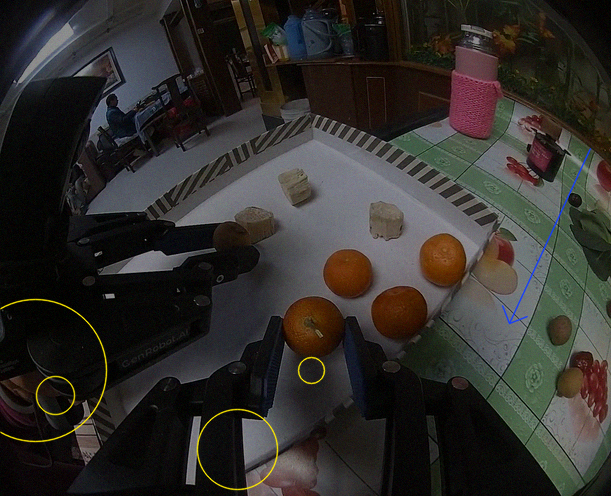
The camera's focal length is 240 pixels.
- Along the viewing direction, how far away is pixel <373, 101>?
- 106.8 cm
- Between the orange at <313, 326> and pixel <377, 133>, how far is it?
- 27.3 cm
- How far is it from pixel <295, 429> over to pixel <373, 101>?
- 143.5 cm
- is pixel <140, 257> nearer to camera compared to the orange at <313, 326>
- No
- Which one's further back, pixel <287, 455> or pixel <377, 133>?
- Pixel <377, 133>
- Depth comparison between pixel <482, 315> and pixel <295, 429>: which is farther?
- Pixel <482, 315>
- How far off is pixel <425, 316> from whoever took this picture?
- 11.4 cm
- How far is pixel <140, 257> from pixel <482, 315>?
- 31.1 cm
